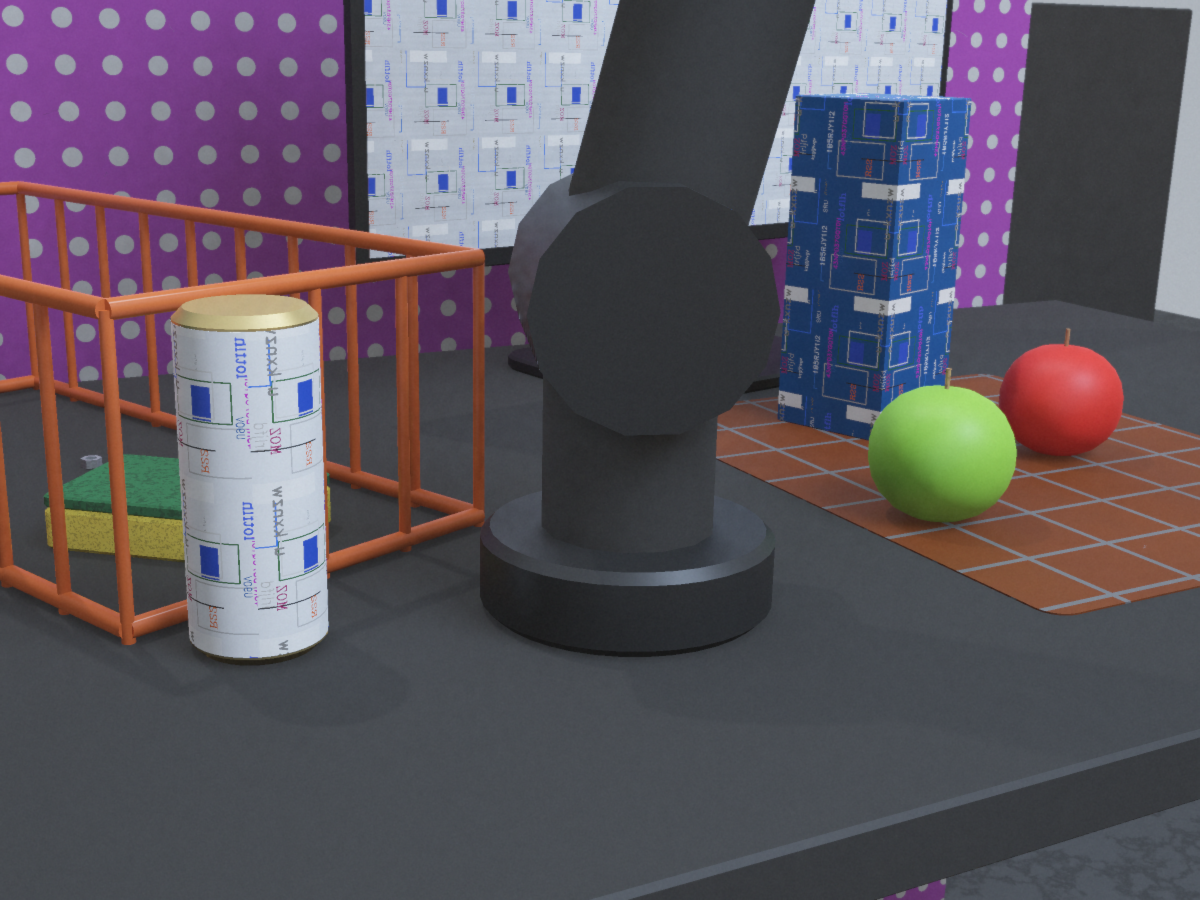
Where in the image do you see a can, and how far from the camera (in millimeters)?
[251, 476], 527 millimeters

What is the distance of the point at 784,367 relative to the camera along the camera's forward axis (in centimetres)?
91.1

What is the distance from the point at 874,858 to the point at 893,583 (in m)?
0.21

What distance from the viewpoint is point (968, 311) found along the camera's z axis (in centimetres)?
132.1

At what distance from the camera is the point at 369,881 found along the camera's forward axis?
0.41 metres

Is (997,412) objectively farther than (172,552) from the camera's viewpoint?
Yes

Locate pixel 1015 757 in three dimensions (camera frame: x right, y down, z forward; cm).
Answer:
(14.1, 10.4, 49.3)

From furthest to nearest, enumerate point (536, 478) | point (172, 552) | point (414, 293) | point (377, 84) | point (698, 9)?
1. point (377, 84)
2. point (536, 478)
3. point (414, 293)
4. point (172, 552)
5. point (698, 9)

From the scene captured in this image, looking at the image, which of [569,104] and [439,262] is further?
[569,104]

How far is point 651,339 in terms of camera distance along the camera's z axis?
540 millimetres

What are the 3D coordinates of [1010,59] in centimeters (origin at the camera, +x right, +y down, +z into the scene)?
(39.4, -37.5, 139.8)

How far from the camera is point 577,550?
58.0cm

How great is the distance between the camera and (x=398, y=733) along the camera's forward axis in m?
0.50

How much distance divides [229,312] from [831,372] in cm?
45.8

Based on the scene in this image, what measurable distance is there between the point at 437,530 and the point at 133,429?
27.9 centimetres

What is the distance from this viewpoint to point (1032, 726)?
516 mm

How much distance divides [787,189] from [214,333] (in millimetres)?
656

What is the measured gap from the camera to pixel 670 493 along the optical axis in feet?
1.89
